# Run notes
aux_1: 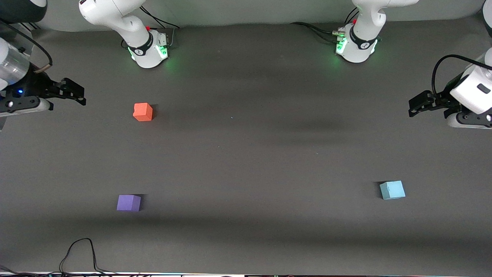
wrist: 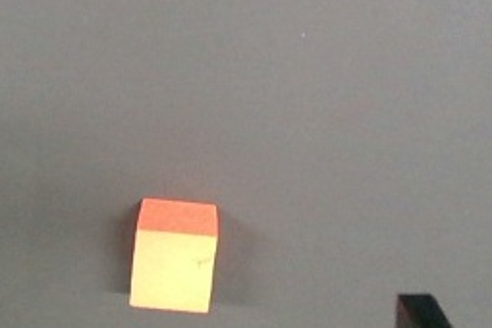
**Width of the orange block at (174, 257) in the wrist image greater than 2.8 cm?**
yep

